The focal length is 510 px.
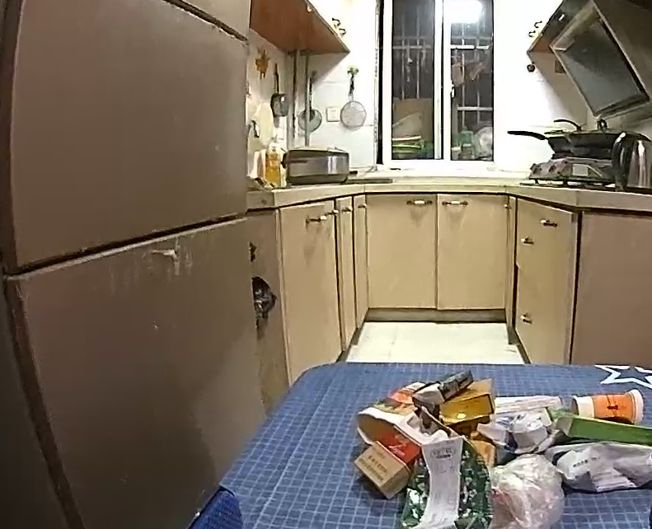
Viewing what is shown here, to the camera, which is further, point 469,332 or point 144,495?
point 469,332

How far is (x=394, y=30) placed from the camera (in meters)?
3.11

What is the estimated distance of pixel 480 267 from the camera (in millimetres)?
2738

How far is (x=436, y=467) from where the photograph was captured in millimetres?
413

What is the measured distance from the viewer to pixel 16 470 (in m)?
0.47

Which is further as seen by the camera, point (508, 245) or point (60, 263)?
point (508, 245)

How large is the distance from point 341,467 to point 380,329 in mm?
2276

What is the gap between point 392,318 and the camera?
115.17 inches

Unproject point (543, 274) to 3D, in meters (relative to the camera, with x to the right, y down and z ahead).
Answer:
(0.740, 0.024, 1.623)

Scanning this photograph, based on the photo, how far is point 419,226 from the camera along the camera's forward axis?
2.79 m

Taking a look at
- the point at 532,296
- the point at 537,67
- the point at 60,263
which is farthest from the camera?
the point at 537,67

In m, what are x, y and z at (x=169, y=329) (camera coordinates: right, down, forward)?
(-0.234, 0.088, 0.721)

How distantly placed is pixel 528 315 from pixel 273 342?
1111 mm

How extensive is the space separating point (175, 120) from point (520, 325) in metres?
1.91

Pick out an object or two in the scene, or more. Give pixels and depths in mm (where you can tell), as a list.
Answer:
- orange-and-white cup (609,406): 488 mm
- crumpled clear bag (521,507)
- tall fridge (114,174): 596 mm

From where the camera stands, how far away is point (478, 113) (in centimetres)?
312.5

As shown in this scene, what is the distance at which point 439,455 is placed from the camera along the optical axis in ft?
1.36

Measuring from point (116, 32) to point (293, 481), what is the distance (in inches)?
22.68
